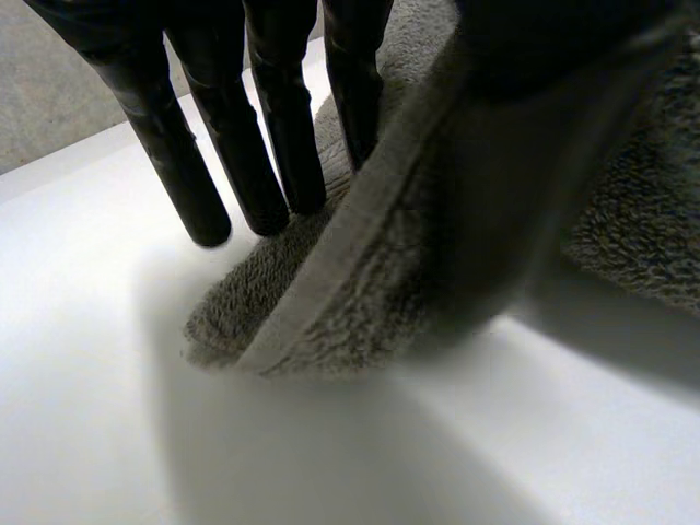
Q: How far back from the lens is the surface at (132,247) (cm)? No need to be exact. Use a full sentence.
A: Along the camera's viewing axis, the surface at (132,247) is 24cm out.
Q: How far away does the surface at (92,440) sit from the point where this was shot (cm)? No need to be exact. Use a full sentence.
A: In camera coordinates, the surface at (92,440) has a depth of 14cm.
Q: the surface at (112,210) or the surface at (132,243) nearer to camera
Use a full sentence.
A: In the depth comparison of the surface at (112,210) and the surface at (132,243), the closer one is the surface at (132,243).
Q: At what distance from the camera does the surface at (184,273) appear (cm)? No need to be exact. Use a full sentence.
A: Looking through the camera, the surface at (184,273) is about 21cm away.
